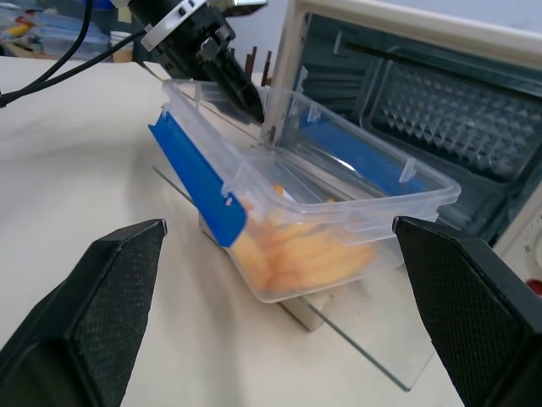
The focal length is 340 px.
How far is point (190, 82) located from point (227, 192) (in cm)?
15.4

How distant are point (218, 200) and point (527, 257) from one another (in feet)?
0.725

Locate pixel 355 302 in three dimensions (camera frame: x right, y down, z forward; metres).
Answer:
(0.062, 0.069, 0.232)

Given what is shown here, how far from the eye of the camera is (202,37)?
277 millimetres

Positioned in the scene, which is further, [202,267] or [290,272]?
[202,267]

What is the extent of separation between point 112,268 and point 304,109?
1.081 ft

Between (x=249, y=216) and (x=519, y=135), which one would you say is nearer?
(x=249, y=216)

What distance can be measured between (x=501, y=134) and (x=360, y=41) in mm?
193

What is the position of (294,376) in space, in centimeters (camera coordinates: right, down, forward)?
(1.5, 9.4, 18.1)

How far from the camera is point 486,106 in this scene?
0.362 m

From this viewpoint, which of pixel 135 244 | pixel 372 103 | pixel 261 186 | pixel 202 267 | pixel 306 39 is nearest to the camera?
pixel 135 244

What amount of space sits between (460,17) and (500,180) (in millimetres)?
207

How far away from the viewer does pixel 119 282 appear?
0.230 ft

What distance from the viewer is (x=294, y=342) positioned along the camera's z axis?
199 mm

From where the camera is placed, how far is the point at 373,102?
0.449 meters

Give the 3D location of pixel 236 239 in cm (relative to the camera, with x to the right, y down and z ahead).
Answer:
(-1.6, 1.9, 17.7)

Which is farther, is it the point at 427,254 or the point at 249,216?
the point at 249,216

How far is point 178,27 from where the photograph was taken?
266 millimetres

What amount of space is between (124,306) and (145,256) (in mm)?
16

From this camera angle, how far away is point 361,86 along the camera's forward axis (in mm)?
457

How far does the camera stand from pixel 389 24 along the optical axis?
0.887 ft

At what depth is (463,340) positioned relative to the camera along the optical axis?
68 millimetres

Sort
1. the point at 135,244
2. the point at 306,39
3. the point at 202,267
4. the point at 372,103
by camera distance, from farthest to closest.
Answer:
1. the point at 372,103
2. the point at 306,39
3. the point at 202,267
4. the point at 135,244
